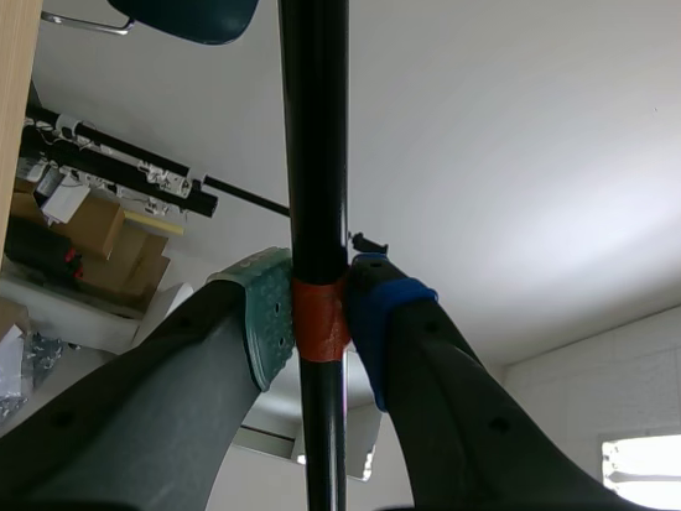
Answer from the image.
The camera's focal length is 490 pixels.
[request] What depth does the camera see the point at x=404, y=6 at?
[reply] 1.11 meters.
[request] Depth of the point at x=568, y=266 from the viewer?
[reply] 1.83 meters.
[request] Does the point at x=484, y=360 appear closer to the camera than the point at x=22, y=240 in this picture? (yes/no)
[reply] No.
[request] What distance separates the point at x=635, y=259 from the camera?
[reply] 1.68 meters.
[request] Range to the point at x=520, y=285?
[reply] 2.06 meters.
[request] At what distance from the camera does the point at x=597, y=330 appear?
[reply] 2.21 meters.
